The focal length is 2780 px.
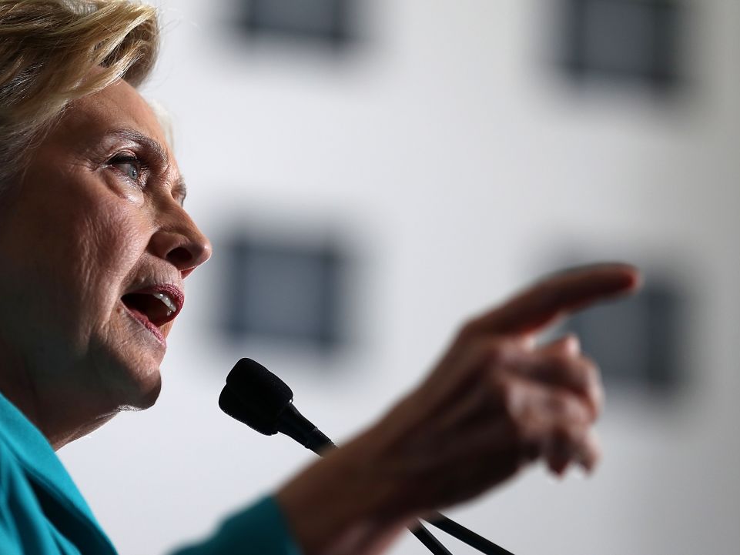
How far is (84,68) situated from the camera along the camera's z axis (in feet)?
10.5

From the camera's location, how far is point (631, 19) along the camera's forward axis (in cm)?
1872

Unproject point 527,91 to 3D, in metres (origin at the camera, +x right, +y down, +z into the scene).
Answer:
(1.06, -1.25, 18.67)

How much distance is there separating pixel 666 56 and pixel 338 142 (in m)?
2.58

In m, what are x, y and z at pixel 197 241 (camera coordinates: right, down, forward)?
(-0.20, -0.04, 3.20)

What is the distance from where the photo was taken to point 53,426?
308 cm

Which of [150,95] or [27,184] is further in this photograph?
[150,95]

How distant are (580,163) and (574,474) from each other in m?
17.2

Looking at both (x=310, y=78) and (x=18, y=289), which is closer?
(x=18, y=289)

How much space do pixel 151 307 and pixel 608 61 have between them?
51.8ft

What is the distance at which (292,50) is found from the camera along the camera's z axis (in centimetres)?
1765

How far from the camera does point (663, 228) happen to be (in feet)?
62.2

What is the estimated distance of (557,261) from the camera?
18.6 metres

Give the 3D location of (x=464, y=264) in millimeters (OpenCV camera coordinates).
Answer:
(635, -88, 18631)

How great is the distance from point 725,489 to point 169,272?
52.8 feet

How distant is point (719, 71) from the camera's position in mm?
19304

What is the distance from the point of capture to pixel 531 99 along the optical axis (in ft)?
61.4

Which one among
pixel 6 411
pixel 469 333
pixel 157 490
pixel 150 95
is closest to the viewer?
pixel 469 333

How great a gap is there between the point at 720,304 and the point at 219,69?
4.00 metres

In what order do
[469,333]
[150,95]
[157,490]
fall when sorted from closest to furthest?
[469,333]
[150,95]
[157,490]

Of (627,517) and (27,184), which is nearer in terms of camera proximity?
(27,184)

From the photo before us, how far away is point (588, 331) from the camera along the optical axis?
1812 cm

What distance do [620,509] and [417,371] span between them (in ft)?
5.85
